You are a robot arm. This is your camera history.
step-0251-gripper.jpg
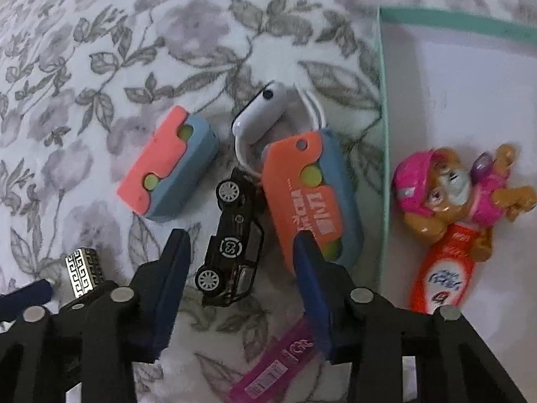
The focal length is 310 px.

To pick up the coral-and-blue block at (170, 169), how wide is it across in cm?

4.2 cm

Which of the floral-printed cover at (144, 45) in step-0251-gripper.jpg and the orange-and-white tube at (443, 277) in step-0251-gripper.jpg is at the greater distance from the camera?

The floral-printed cover

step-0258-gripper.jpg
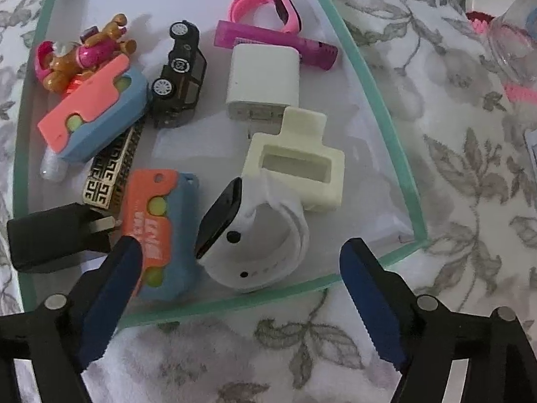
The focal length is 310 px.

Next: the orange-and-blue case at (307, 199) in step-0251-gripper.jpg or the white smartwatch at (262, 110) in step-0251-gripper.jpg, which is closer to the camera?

The orange-and-blue case

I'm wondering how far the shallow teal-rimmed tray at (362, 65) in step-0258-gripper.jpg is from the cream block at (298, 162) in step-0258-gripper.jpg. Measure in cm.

7.7 cm

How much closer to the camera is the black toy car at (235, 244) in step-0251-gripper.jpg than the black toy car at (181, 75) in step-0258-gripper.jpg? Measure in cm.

3.0 cm

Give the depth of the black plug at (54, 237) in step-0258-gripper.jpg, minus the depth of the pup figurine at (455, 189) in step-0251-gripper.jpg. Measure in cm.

2.6 cm

